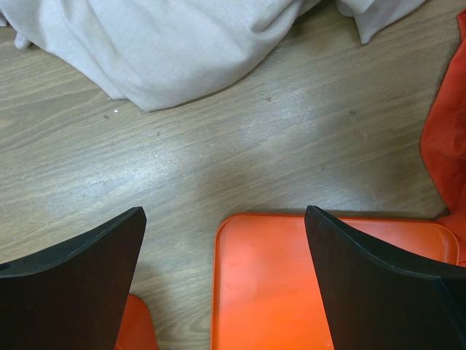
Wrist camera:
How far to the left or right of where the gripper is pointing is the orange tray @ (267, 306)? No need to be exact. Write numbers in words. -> right thirty-three millimetres
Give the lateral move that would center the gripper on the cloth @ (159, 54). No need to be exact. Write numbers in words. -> left forty-three millimetres
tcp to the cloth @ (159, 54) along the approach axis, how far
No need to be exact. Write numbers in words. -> one hundred two millimetres
